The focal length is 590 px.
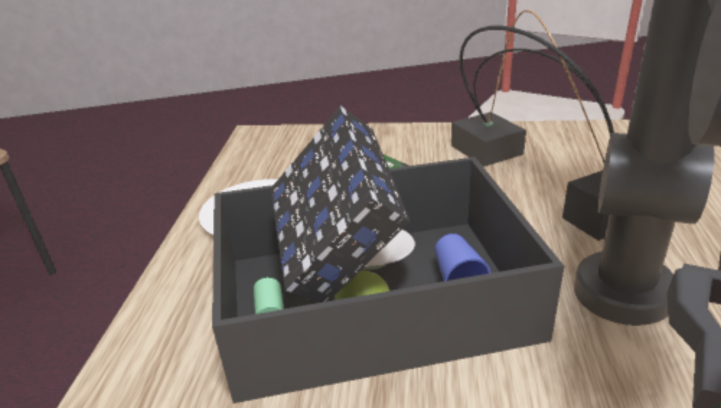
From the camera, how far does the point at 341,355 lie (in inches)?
26.53

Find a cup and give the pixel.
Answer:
(456,254)

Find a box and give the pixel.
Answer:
(335,208)

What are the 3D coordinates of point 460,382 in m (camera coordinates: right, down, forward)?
(0.119, 0.213, 0.683)

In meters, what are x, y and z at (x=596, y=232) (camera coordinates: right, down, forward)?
(0.369, 0.046, 0.915)

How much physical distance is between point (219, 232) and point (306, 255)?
0.534ft

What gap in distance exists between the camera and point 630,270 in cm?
73.7

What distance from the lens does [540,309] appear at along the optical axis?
700 mm

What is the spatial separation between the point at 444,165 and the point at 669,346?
0.403m

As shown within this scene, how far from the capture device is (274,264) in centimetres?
91.2

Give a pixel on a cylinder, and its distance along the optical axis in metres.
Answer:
[267,296], 0.785 metres

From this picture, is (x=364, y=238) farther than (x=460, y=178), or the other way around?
(x=460, y=178)

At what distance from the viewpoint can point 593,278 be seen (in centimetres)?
78.2

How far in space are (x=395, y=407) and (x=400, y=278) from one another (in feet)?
0.779

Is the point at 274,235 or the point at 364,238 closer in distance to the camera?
the point at 364,238

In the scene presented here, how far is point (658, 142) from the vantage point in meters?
0.658

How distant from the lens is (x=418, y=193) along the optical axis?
0.932m

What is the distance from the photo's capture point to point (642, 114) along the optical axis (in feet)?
2.179

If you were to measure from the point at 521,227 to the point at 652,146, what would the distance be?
18.1cm
